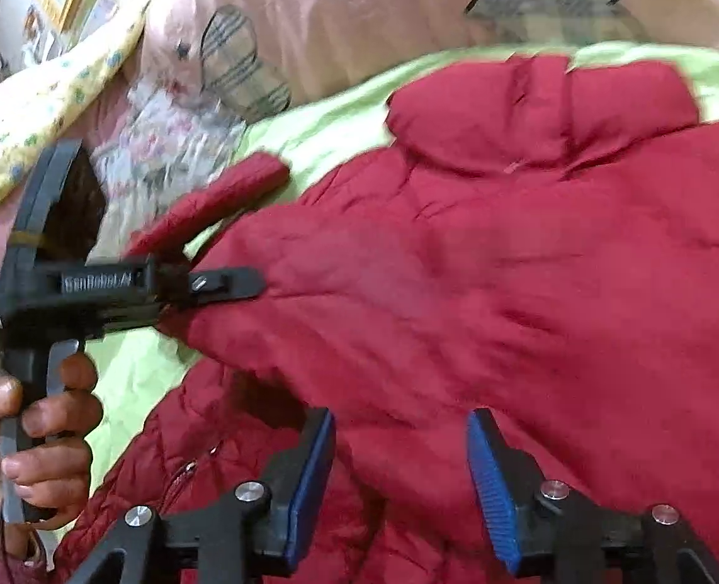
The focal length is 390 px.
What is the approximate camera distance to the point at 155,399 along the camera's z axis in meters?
0.364

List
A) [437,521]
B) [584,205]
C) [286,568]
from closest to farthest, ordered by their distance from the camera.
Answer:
1. [286,568]
2. [437,521]
3. [584,205]

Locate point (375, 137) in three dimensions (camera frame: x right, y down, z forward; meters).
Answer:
(0.015, -0.173, 0.406)

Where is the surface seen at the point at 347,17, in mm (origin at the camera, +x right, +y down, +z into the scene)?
(-24, -338, 386)

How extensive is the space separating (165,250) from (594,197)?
1.365 ft

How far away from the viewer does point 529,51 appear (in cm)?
32.4

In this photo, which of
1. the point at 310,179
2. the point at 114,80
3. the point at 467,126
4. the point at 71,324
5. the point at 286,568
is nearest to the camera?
the point at 286,568

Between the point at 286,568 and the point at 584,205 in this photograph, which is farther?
the point at 584,205

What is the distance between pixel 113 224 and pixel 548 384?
2.121 ft

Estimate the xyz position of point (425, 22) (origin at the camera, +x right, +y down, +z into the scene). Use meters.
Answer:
(0.068, -0.311, 0.359)

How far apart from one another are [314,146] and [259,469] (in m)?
0.384

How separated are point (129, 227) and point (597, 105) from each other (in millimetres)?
656

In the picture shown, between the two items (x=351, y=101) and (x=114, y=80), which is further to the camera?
(x=114, y=80)

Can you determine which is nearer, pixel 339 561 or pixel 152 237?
pixel 339 561

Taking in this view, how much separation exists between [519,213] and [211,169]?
54.7 centimetres

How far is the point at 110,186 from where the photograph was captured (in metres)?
0.534

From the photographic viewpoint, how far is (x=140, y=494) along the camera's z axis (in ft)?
0.758

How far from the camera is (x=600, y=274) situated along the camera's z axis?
0.176 metres

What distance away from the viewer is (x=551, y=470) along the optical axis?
132 millimetres

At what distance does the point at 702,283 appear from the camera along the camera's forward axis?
13.0 centimetres

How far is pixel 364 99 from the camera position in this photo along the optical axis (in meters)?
0.436

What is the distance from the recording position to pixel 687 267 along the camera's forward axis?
0.463 feet

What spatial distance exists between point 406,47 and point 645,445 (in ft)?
1.517
